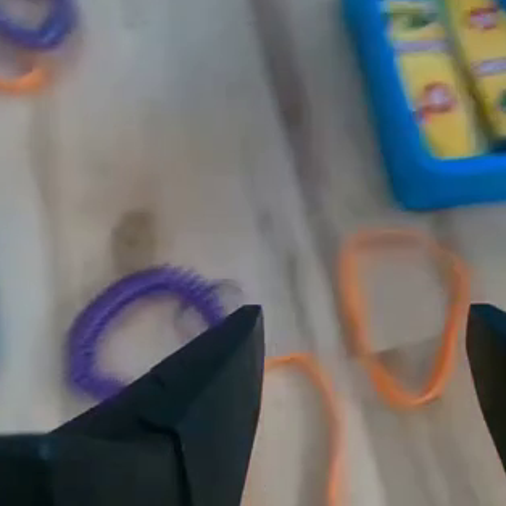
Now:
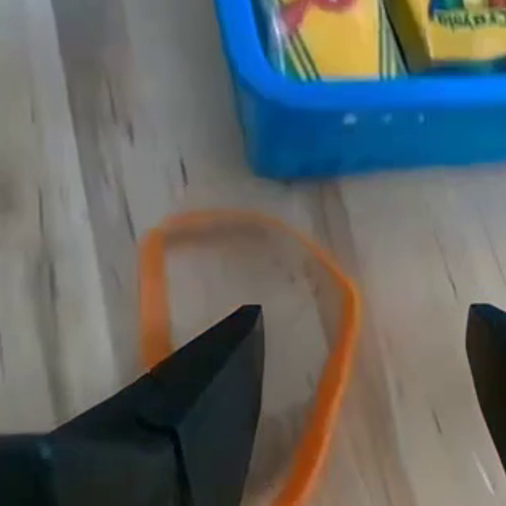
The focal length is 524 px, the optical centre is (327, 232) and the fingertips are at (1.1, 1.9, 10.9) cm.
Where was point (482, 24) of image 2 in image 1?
out of view
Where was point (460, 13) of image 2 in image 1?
out of view
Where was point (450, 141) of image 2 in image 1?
out of view
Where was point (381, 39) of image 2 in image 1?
[472, 126]
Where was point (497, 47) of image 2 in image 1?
out of view
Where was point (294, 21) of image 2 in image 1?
[423, 121]
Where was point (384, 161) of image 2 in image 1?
[481, 198]
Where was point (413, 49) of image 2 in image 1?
[491, 128]
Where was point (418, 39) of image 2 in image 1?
[494, 123]
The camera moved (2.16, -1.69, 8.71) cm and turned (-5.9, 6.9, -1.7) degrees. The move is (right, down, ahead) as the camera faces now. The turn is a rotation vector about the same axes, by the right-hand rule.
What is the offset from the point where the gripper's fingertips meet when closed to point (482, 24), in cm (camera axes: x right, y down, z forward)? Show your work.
Match in image 1: out of view, so can't triangulate
Depth by eye ≈ 14.0 cm
Right of the camera = (x - centre x) * depth / focal length = (482 - 327) * 14.0 / 524 = 4.1 cm
Down from the camera = (y - centre y) * depth / focal length = (24 - 232) * 14.0 / 524 = -5.6 cm
Offset = (right, down, depth) - fingertips = (4.1, -5.6, 14.0) - (1.1, 1.9, 10.9) = (3.0, -7.5, 3.1) cm
Would closing now pinch that exact spot? no
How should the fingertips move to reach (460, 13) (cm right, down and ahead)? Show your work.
Match in image 1: out of view, so can't triangulate
Depth by eye ≈ 13.8 cm
Right of the camera = (x - centre x) * depth / focal length = (460 - 327) * 13.8 / 524 = 3.5 cm
Down from the camera = (y - centre y) * depth / focal length = (13 - 232) * 13.8 / 524 = -5.8 cm
Offset = (right, down, depth) - fingertips = (3.5, -5.8, 13.8) - (1.1, 1.9, 10.9) = (2.4, -7.7, 2.9) cm
Would closing now pinch that exact spot? no
